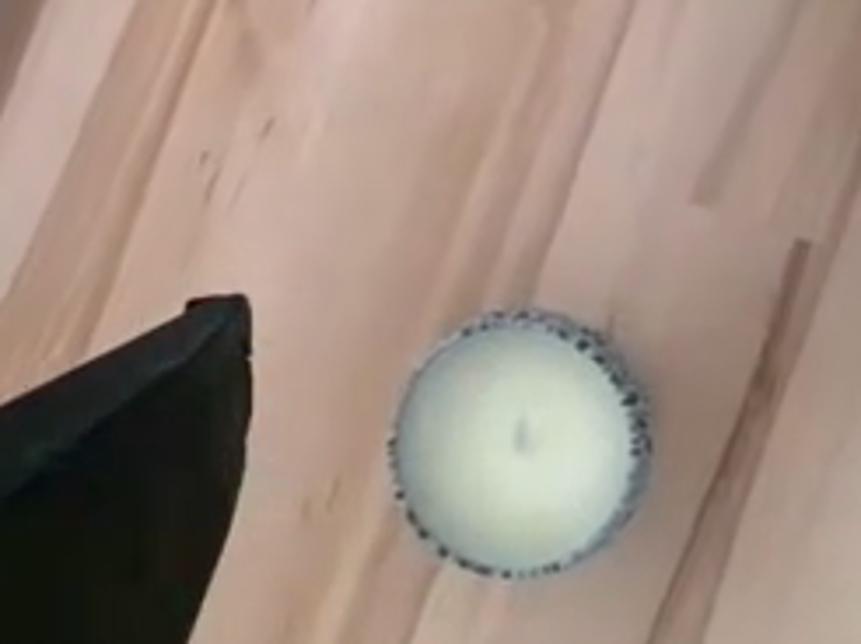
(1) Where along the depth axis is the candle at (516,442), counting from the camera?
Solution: From where the picture was taken, the candle at (516,442) is about 26.3 centimeters away.
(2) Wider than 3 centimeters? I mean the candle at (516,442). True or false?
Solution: true
